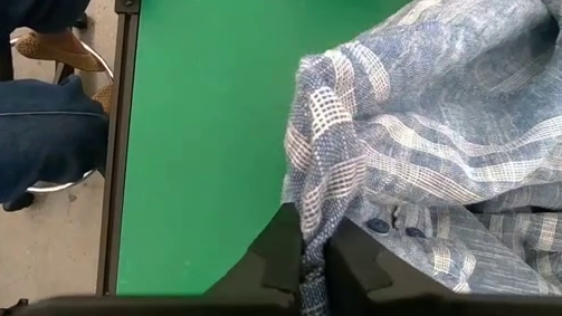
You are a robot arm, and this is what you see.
The spot at pixel (317, 20) is at a depth of 339 millimetres.
The depth at the spot at pixel (249, 178) is 337 millimetres.
The difference in camera distance, the spot at pixel (62, 216) minus the spot at pixel (255, 83), is 846 millimetres.
The z-distance from the camera to the spot at pixel (165, 184) is 339 millimetres.
From where the picture was taken, the spot at pixel (287, 68) is about 337 millimetres away.
The spot at pixel (11, 277) has a depth from the camera of 1179 millimetres.
